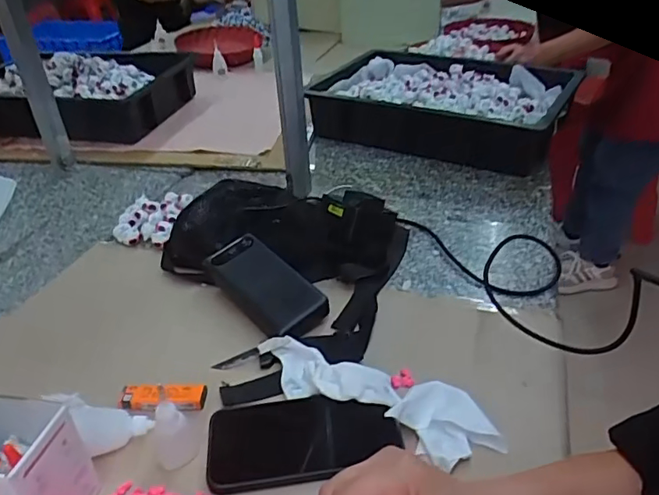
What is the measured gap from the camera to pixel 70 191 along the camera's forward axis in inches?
35.52

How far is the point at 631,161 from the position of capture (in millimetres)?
1676

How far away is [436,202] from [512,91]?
37.9cm

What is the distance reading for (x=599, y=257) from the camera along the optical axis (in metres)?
1.755

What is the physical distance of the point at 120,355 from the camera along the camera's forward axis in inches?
26.11

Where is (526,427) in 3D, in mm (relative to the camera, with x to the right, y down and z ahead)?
(199, 182, 541)

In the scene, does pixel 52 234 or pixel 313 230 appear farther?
pixel 52 234

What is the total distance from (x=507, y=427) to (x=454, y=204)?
1.169 ft

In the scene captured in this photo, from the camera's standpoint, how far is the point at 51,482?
375mm

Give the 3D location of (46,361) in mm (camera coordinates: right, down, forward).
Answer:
(-342, 137, 644)

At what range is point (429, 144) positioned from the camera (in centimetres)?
89.6

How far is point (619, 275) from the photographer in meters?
1.758

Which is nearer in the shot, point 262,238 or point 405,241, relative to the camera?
point 262,238

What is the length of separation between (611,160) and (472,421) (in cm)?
149.5

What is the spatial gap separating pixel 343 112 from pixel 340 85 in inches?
5.51

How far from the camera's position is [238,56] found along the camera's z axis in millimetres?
1396

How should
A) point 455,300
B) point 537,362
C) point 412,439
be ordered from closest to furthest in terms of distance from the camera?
point 412,439 < point 537,362 < point 455,300

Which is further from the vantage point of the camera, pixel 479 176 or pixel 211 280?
pixel 479 176

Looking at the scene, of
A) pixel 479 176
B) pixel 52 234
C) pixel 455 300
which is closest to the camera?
pixel 455 300

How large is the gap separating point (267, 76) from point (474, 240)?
907mm

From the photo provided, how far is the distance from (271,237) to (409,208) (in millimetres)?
248

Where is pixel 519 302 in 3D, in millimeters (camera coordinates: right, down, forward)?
(216, 62, 606)

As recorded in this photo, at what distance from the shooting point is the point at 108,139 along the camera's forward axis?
3.499ft
